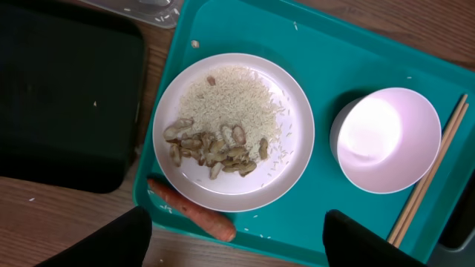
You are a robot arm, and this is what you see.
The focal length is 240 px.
1. Regardless of distance from the camera, which is larger, the white bowl at x=387, y=130 or the white plate at x=231, y=193?
[1] the white plate [2] the white bowl
1
2. For the white plate at x=231, y=193, the stationary target, which direction must the white bowl at x=387, y=130 be moved horizontally in the image?
[1] left [2] right
1
3. In which direction, left or right, would the teal tray at x=344, y=62 need to slide to be horizontally centred in this wrist-camera image?
[1] left [2] right
1
